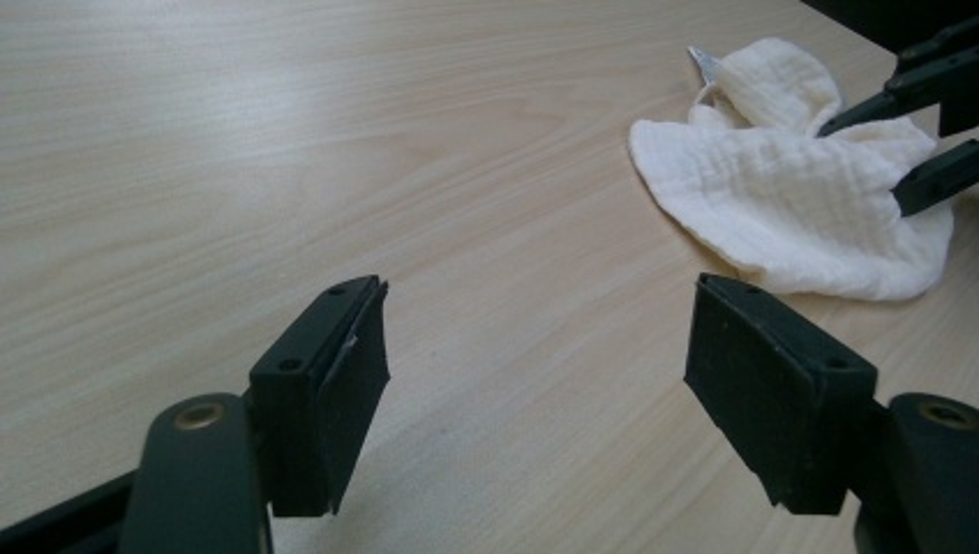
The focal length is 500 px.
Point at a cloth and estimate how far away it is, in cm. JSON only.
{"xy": [788, 195], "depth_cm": 23.7}
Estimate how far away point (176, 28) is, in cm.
23.2
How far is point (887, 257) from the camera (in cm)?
23.6
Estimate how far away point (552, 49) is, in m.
0.31
